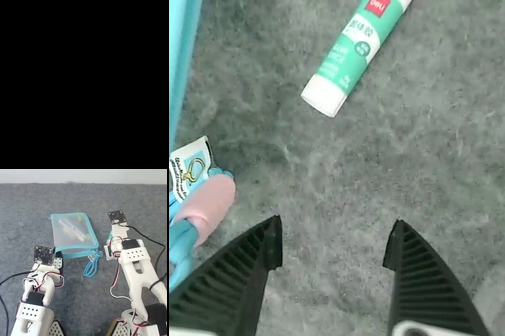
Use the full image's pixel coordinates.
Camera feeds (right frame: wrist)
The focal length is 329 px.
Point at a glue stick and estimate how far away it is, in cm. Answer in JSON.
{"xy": [351, 55], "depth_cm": 15.7}
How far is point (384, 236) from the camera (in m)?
0.182
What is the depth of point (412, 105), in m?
0.177
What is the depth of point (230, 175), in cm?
17.8
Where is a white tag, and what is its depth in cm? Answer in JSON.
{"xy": [190, 168], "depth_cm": 17.7}
